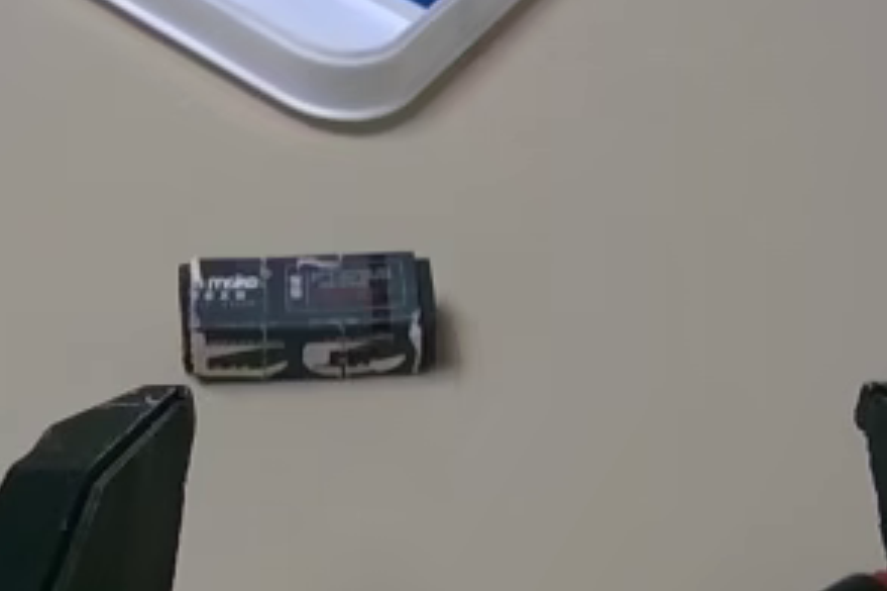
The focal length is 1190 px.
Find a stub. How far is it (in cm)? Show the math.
Pixel: (276, 316)
Opposite edges: (183, 321), (434, 313)
Apparent size = sqrt((434 - 183)^2 + (321 - 313)^2) = 251 px
Physical size ≈ 4.1 cm
Distance = focal length * physical size / apparent size = 1190 * 4.1 / 251 = 19.4 cm
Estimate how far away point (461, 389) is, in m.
0.20
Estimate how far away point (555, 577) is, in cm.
18.7
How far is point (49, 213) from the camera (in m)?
0.21
